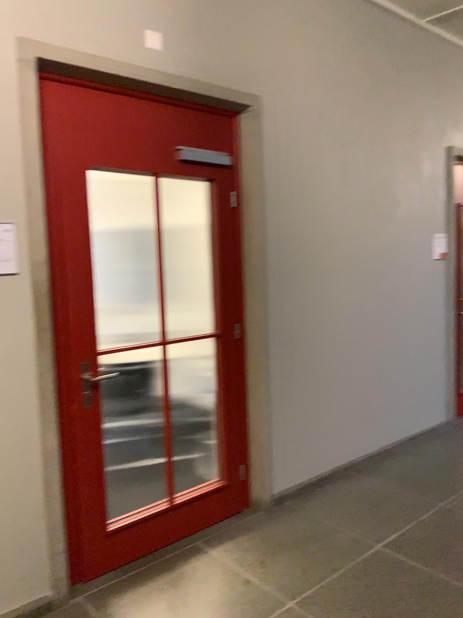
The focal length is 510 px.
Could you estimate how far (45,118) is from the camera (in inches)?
88.9

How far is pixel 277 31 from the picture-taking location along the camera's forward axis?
3113mm

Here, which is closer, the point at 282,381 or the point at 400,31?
the point at 282,381

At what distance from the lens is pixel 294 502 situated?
3.21 metres

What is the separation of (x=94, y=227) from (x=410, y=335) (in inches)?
114

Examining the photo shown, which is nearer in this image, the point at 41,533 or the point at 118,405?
the point at 41,533

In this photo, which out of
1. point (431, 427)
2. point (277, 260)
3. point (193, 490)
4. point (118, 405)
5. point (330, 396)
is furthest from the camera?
point (431, 427)

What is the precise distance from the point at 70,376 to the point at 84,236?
648 millimetres

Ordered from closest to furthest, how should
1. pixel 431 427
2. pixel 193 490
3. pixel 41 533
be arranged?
pixel 41 533
pixel 193 490
pixel 431 427

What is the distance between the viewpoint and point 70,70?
2258 mm

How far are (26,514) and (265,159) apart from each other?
7.38 feet

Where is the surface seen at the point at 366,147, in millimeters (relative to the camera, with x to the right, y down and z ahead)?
(996, -1133, 3752)

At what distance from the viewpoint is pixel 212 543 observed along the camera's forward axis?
2760 millimetres

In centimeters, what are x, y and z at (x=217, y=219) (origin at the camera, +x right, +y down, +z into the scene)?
(-8, -48, 295)

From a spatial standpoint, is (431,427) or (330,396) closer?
(330,396)

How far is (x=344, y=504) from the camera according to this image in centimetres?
317

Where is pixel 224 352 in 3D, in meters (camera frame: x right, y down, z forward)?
(-0.04, 0.30, 3.01)

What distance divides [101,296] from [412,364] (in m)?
2.89

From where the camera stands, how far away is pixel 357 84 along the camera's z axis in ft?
11.9

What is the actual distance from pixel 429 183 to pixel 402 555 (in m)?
3.04

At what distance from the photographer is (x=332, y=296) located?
11.7ft

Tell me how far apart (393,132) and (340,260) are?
47.1 inches

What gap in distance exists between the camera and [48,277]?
225 centimetres
